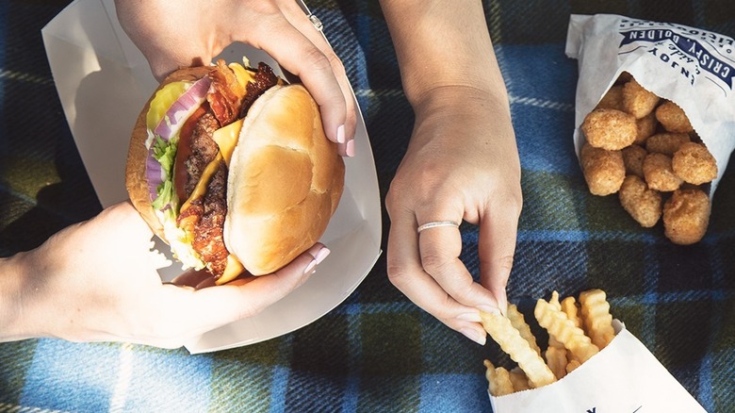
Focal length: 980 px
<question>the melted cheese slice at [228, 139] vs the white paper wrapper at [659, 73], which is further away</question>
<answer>the white paper wrapper</answer>
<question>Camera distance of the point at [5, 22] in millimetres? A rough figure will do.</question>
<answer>approx. 551 millimetres</answer>
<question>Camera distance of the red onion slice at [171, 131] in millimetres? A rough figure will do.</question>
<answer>approx. 481 millimetres</answer>
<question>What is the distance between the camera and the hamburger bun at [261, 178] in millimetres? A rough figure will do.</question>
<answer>approx. 464 millimetres</answer>
